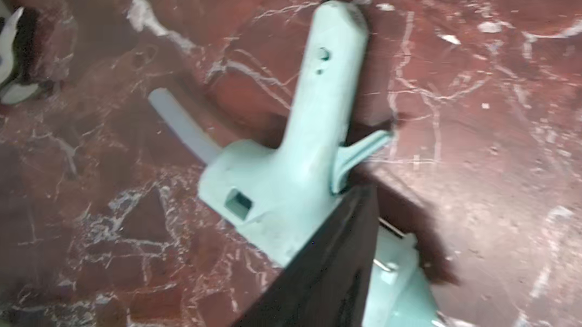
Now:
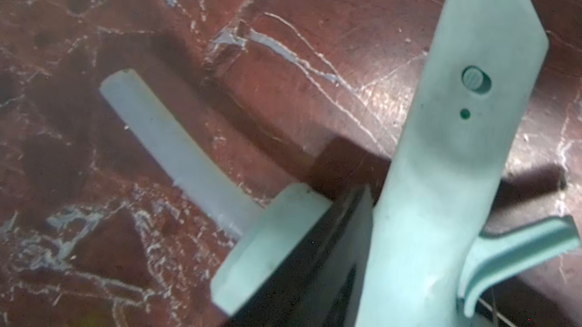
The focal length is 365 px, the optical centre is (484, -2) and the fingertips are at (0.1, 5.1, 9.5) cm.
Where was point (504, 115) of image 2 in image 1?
[338, 69]
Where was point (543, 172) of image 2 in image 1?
[384, 115]
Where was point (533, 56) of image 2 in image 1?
[350, 39]
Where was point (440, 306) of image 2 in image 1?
[315, 182]
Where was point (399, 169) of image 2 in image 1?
[293, 109]
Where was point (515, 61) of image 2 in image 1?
[341, 40]
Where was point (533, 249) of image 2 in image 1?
[367, 147]
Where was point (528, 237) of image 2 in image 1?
[366, 142]
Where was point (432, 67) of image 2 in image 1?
[306, 53]
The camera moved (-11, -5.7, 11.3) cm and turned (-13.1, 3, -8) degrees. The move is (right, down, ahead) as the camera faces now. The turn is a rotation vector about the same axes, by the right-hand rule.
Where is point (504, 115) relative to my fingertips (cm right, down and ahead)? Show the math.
Same point in image 1: (338, 69)
Lens distortion: small
Corrected for the turn = (338, 69) rotated by (13.1, -3, 8) degrees = (314, -37)
Shift in x = 314 − 504 = -190 px
Pixels from centre = 314 − 484 = -170 px
Depth = (focal length × move right − pixels from centre × move ahead) / shift = (365 × (-11) − (-170) × 11.3) / (-190) = (-4015 − (-1921)) / (-190) = -2094 / (-190) = 11.0 cm
Right of the camera ≈ 0.6 cm
Down from the camera ≈ 3.3 cm
Offset = (right, down, depth) − fingertips = (0.6, 3.3, 11.0) − (0.1, 5.1, 9.5) = (0.5, -1.8, 1.5) cm
Would the fingertips close on that exact spot? no
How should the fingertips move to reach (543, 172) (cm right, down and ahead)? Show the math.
Same point in image 1: (384, 115)
Lens distortion: small
Corrected for the turn = (384, 115) rotated by (13.1, -3, 8) degrees = (358, 13)
Shift in x = 358 − 543 = -185 px
Pixels from centre = 358 − 484 = -126 px
Depth = (focal length × move right − pixels from centre × move ahead) / shift = (365 × (-11) − (-126) × 11.3) / (-185) = (-4015 − (-1423.8)) / (-185) = -2591.2 / (-185) = 14.0 cm
Right of the camera ≈ 2.3 cm
Down from the camera ≈ 6.3 cm
Offset = (right, down, depth) − fingertips = (2.3, 6.3, 14.0) − (0.1, 5.1, 9.5) = (2.2, 1.2, 4.5) cm
Would the fingertips close on that exact spot? no
